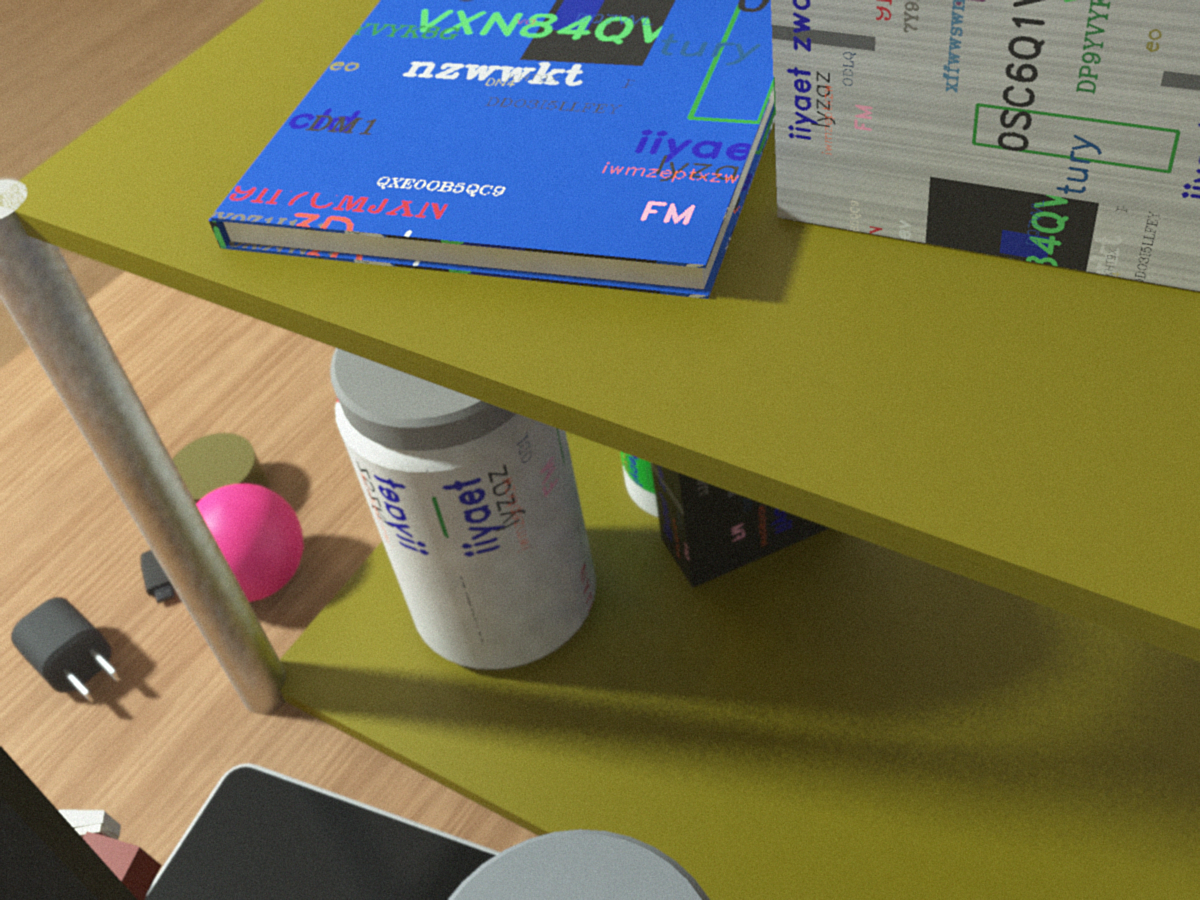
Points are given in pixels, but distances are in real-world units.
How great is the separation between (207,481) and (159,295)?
0.598ft

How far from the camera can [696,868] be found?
452mm

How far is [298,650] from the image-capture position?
538mm

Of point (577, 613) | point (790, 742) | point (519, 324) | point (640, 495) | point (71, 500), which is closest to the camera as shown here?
point (519, 324)

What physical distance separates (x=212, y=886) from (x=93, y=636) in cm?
12.7

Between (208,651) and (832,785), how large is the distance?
0.266m

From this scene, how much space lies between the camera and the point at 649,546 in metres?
0.552

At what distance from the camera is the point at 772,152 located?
1.075 feet

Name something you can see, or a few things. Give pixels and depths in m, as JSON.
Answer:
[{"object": "jar", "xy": [469, 514], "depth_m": 0.445}]

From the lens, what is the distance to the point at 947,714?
481mm

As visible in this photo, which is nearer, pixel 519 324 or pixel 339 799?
pixel 519 324

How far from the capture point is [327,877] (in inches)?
18.41

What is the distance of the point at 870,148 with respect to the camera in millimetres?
284

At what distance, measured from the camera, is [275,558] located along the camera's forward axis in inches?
21.37

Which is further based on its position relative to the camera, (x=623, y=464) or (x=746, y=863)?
(x=623, y=464)

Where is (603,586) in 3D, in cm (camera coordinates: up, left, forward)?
(-5.7, -0.1, 54.1)

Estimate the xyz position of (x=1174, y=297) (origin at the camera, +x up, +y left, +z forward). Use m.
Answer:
(0.032, -0.121, 0.274)

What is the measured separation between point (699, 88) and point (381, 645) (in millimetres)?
288
